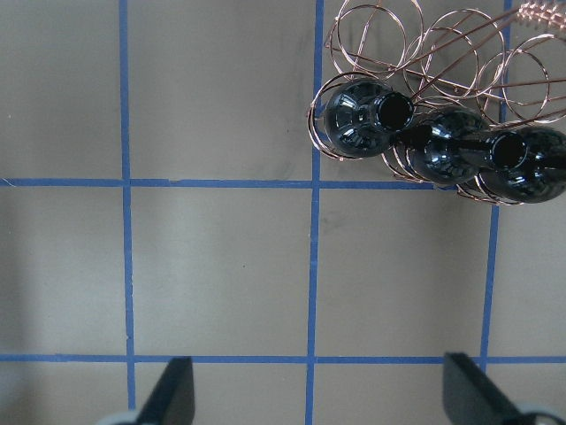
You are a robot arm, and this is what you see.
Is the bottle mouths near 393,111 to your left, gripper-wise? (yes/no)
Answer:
no
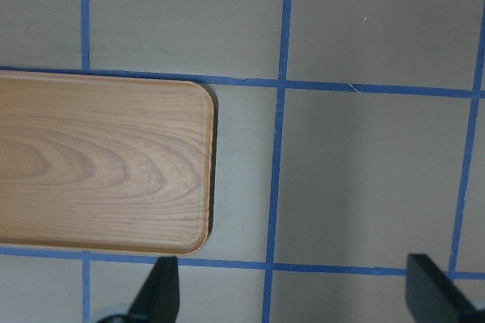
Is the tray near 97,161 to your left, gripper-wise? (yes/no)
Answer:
yes
